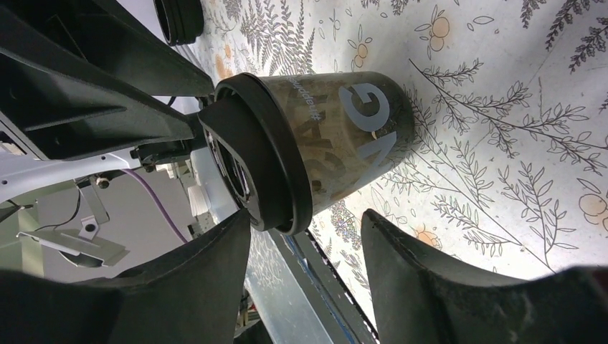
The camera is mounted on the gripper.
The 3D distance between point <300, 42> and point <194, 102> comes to 458 millimetres.
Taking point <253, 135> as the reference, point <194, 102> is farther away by 528 millimetres.
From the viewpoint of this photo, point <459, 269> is 75 millimetres away.
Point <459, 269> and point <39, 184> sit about 523 millimetres from each other.
